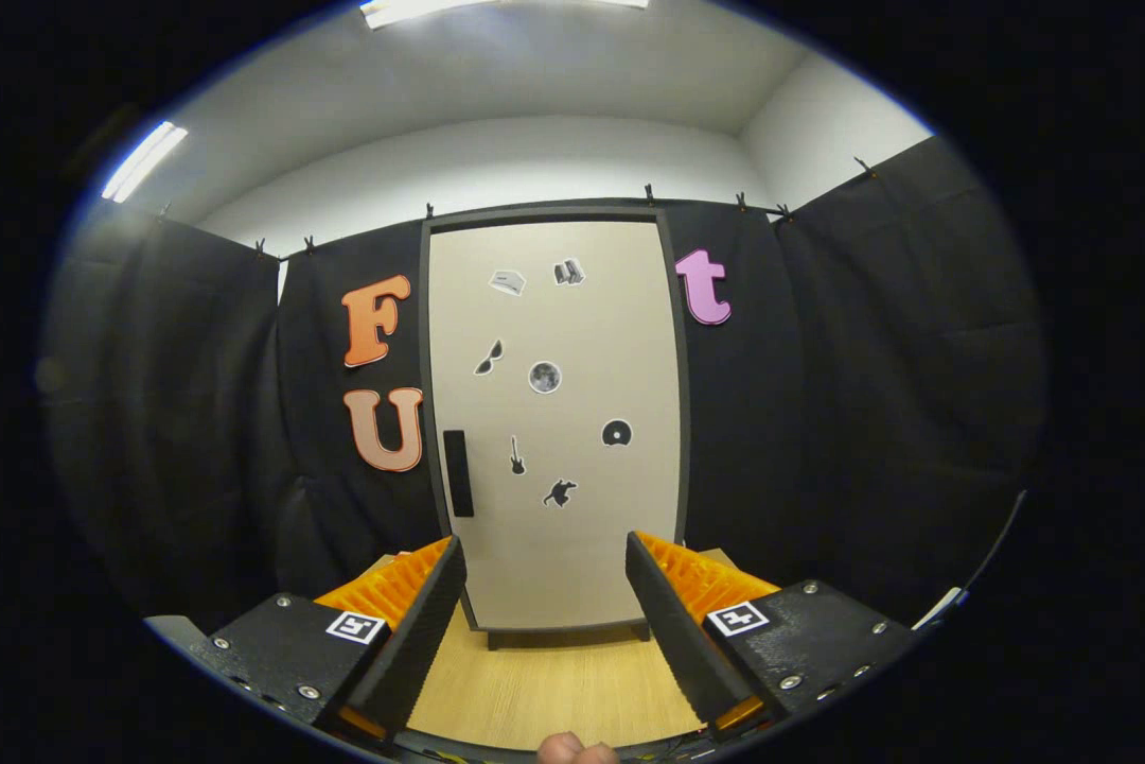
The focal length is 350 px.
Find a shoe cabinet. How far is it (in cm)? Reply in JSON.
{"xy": [552, 424], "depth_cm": 45.5}
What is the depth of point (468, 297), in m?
0.45
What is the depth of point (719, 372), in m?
0.92
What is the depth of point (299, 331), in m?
0.95
